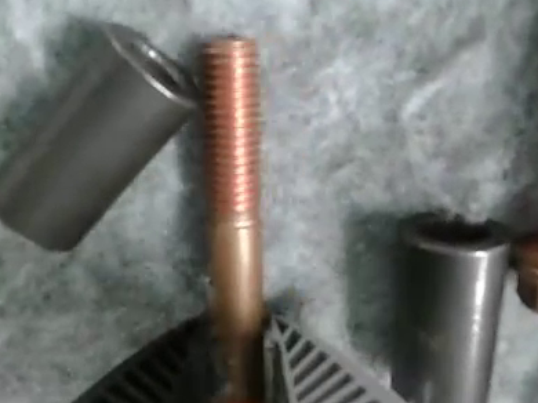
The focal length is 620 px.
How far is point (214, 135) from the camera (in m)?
0.098
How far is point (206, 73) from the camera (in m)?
0.097
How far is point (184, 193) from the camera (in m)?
0.108
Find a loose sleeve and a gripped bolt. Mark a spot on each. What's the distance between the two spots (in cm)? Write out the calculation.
Loose sleeve: pixel (87, 138), depth ≈ 9.2 cm
Gripped bolt: pixel (229, 187), depth ≈ 10.0 cm
Gap across the image ≈ 2.2 cm
Depth gap = 10.0 - 9.2 = 0.8 cm
Total distance = √(gap across the image² + depth gap²) = √(2.2² + 0.8²) = 2.3 cm
